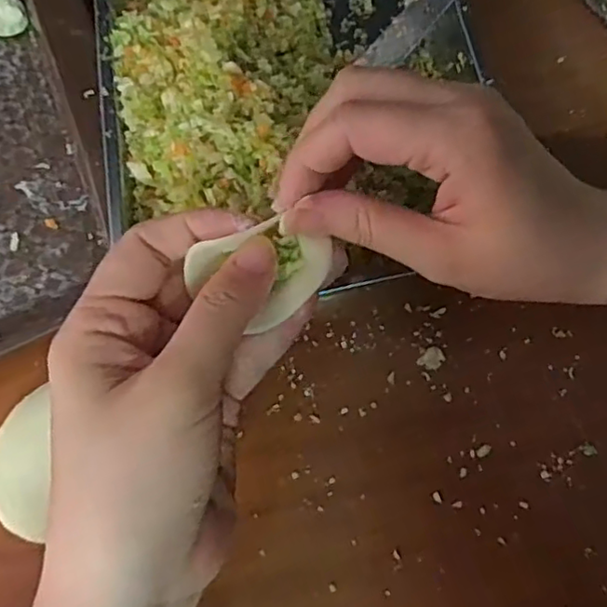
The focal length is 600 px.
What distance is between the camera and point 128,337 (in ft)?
0.742

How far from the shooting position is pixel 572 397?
0.278 metres

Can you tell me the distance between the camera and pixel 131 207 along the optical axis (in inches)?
11.25

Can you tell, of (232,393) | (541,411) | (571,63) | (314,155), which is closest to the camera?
(314,155)

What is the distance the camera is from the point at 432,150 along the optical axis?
0.192 metres

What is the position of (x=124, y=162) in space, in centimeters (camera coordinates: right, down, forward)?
(-8.1, -6.6, 28.9)

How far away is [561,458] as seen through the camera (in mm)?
272

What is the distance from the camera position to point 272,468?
0.943 ft

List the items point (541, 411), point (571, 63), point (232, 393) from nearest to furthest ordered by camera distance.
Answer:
point (232, 393) → point (541, 411) → point (571, 63)

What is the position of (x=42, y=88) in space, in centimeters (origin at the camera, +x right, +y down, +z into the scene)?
(-14.2, -12.0, 34.7)

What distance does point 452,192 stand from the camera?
20.3 cm

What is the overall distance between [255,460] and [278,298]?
0.092 meters

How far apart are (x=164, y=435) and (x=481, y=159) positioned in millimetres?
133

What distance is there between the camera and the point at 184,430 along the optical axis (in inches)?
8.04

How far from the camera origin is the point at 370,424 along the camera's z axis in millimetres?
286

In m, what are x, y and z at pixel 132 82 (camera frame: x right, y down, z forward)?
(-0.081, -0.107, 0.295)

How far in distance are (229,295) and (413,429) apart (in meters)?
0.119

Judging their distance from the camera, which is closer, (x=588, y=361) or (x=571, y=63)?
(x=588, y=361)

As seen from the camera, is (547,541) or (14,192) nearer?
(547,541)

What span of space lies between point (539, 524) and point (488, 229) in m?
0.144

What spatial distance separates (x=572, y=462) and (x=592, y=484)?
13mm

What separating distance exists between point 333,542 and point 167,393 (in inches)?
4.64

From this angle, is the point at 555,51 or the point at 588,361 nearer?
the point at 588,361
